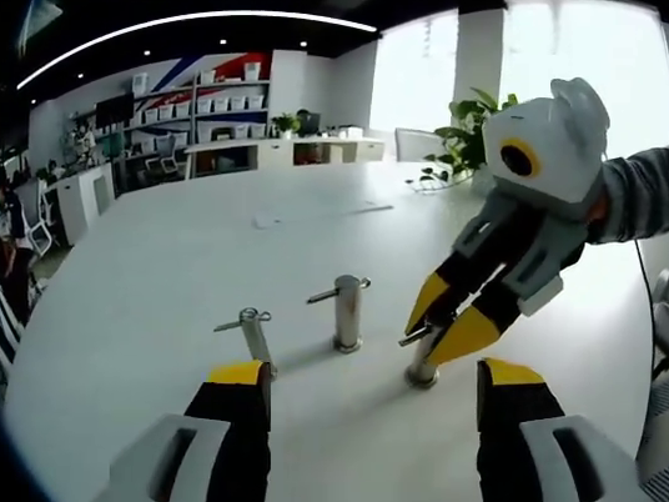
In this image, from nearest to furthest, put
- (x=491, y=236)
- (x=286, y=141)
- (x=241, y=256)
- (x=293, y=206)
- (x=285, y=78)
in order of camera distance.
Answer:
1. (x=491, y=236)
2. (x=241, y=256)
3. (x=293, y=206)
4. (x=286, y=141)
5. (x=285, y=78)

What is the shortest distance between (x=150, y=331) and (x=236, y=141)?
11.377 ft

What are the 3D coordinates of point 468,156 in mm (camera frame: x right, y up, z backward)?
(397, 286, -686)

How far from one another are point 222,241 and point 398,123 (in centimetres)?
376.4

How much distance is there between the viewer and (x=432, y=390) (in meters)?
0.171

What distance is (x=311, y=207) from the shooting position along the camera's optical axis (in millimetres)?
550

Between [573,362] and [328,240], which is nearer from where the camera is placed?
[573,362]

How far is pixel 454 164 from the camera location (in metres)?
0.694

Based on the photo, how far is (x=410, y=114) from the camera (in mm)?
3254

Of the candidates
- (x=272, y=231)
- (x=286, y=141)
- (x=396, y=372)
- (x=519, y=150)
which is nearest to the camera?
(x=519, y=150)

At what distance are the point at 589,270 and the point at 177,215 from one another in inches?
33.68

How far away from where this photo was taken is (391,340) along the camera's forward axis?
0.222 meters

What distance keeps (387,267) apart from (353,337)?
5.83 inches

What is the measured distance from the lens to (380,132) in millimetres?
3891

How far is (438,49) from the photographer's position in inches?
98.02

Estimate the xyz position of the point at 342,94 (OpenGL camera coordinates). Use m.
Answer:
(0.081, 3.140, -4.657)

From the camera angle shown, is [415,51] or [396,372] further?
[415,51]

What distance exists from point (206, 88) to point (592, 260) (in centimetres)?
554.9

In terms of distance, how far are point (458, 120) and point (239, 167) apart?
4.515m

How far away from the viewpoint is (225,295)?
0.275 meters

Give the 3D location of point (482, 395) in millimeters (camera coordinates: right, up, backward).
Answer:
(55, -56, -79)

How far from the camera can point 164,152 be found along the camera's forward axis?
3876 mm

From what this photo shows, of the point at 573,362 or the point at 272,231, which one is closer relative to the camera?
the point at 573,362
